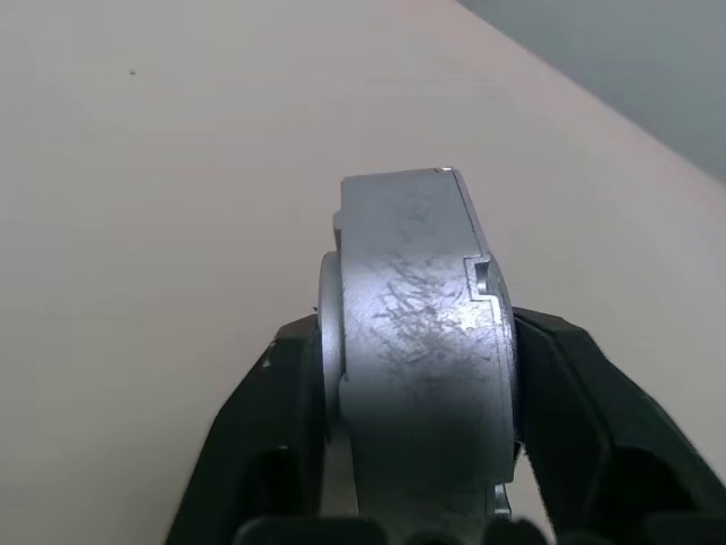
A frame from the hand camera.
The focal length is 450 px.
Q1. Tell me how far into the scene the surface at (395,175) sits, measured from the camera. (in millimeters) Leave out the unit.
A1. 107

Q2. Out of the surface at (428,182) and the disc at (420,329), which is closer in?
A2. disc at (420,329)

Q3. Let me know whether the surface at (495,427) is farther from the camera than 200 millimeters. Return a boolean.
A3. false

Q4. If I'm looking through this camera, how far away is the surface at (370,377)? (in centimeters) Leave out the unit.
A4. 7.7

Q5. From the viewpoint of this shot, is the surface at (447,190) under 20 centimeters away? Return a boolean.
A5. true

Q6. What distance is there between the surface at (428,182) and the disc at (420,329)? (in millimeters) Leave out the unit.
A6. 40

